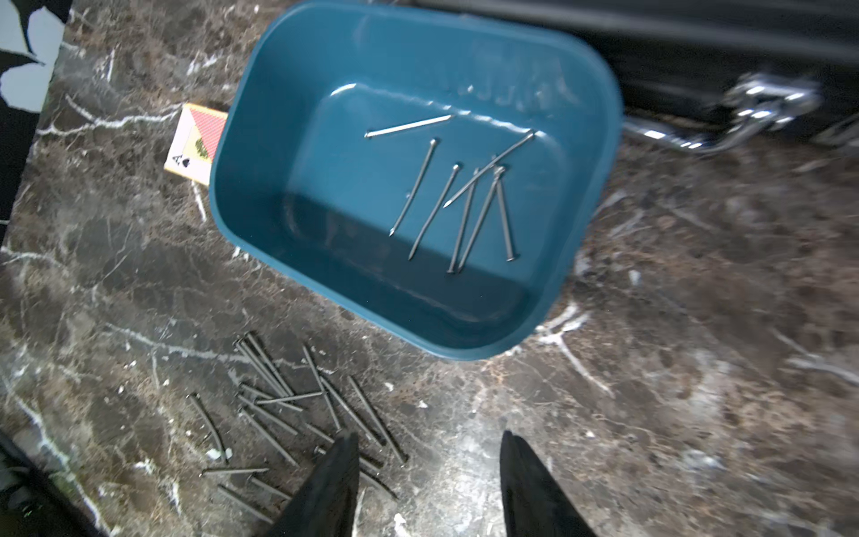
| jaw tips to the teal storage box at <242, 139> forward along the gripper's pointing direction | 0.18 meters |
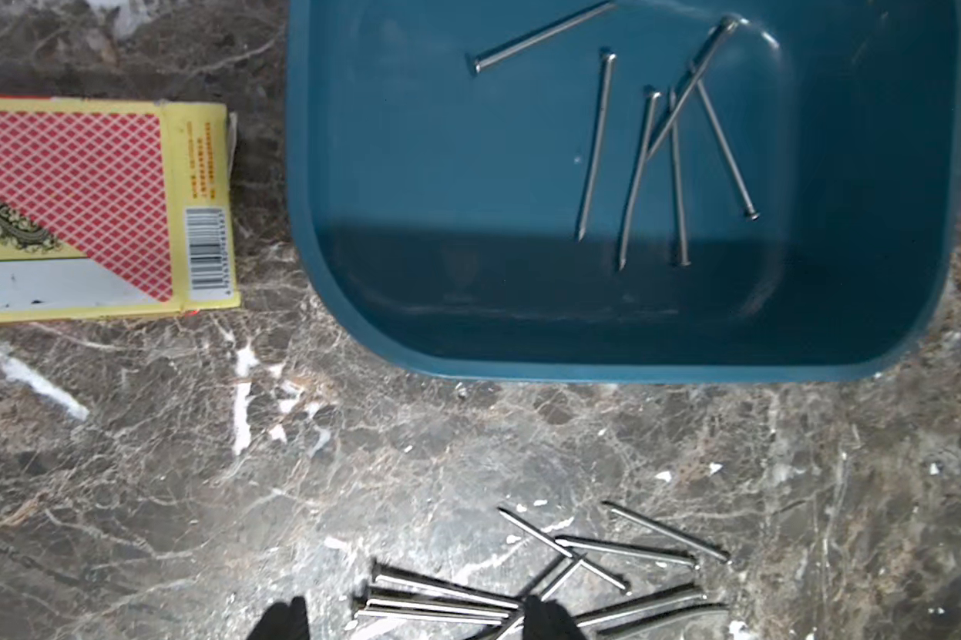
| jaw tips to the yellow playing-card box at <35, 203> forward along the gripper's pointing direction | 0.10 meters |
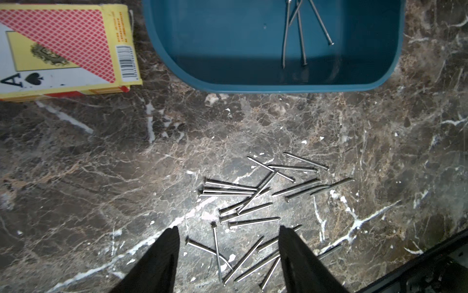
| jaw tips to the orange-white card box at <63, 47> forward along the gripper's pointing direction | 0.09 meters |
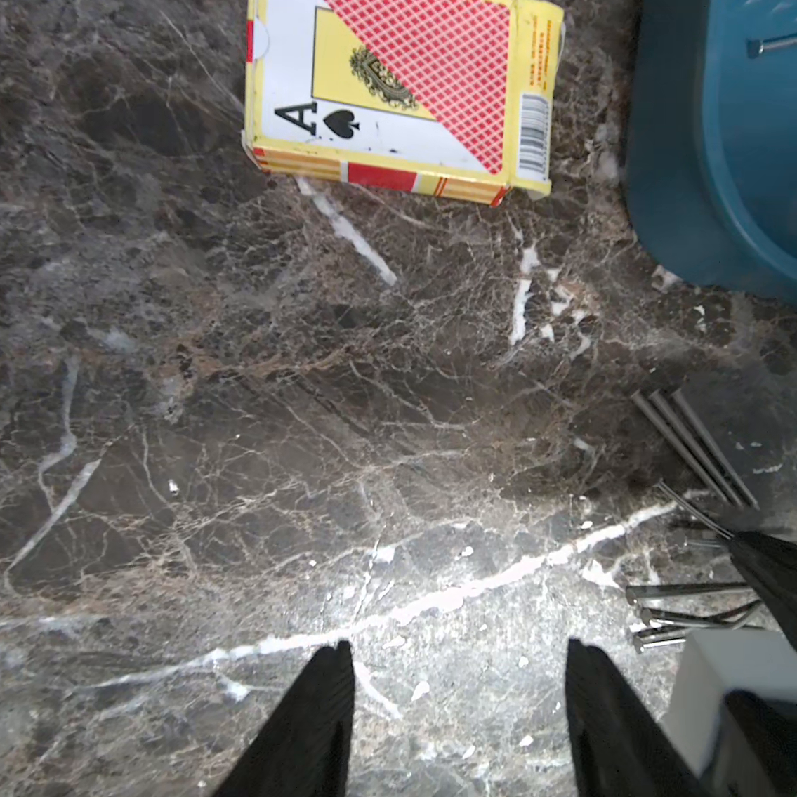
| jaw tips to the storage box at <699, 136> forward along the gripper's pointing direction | 0.10 meters |
